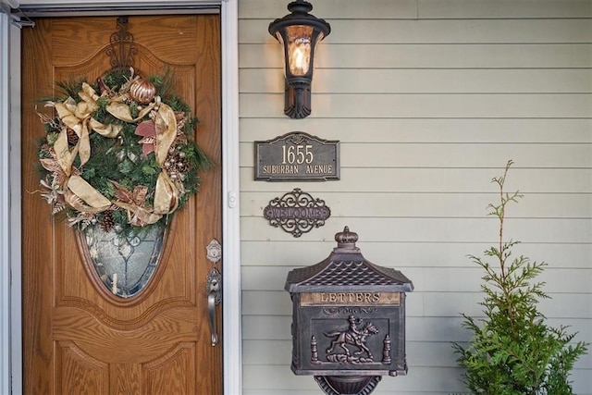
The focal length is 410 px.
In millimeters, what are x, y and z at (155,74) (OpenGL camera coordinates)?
(-615, 540, -1814)

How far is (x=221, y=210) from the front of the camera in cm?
182

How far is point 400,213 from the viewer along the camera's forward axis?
1.77 metres

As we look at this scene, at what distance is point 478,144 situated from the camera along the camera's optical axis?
178 cm

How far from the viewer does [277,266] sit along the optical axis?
177 centimetres

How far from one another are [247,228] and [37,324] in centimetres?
104

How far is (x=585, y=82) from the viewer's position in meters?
1.77

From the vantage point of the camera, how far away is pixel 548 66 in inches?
69.9

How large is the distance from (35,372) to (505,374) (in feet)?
6.40

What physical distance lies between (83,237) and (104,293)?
0.27 m

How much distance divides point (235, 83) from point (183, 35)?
35 centimetres

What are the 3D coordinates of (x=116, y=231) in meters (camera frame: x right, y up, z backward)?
(-0.79, -0.15, -1.82)

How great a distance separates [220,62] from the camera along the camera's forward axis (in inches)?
71.8

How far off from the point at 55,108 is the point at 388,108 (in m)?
1.43

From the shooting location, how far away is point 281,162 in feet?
5.80

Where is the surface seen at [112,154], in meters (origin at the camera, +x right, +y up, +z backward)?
(-0.77, 0.18, -1.74)

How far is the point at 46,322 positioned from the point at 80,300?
18cm

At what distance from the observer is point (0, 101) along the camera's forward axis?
70.2 inches
